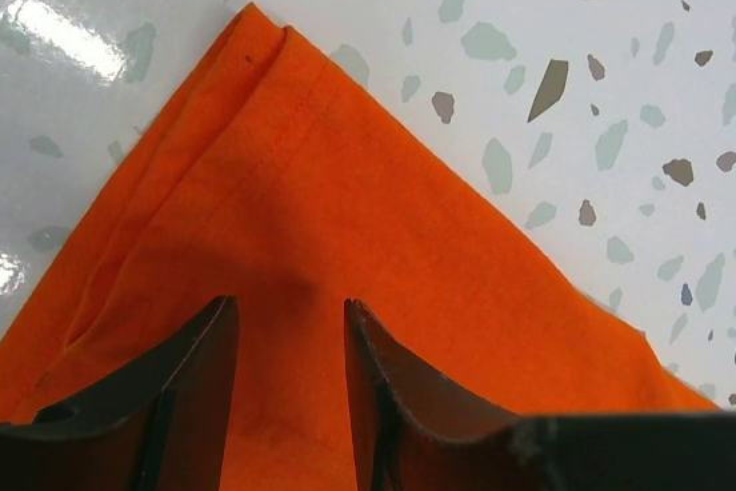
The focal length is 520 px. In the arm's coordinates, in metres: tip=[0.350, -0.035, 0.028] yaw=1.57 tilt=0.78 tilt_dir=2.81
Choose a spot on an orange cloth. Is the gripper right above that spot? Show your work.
Orange cloth: at (272, 190)
Where the gripper would land: (273, 294)
Error right in the picture ≈ -0.001 m
Error up in the picture ≈ 0.033 m
Picture right, in the arm's axes = (cos(yaw), sin(yaw)) = (cos(1.57), sin(1.57)) = (0.001, 1.000)
Picture up, in the arm's axes = (-sin(yaw), cos(yaw)) = (-1.000, 0.001)
Move = error right × picture right + error up × picture up = -0.001 × (0.001, 1.000) + 0.033 × (-1.000, 0.001) = (-0.033, -0.001) m
Target = tip + move = (0.350, -0.035) + (-0.033, -0.001) = (0.317, -0.036) m
Distance to move = √((-0.033)² + (-0.001)²) = 0.033 m
Lined up (within 0.02 m)? 0.033 ≥ 0.02, so no
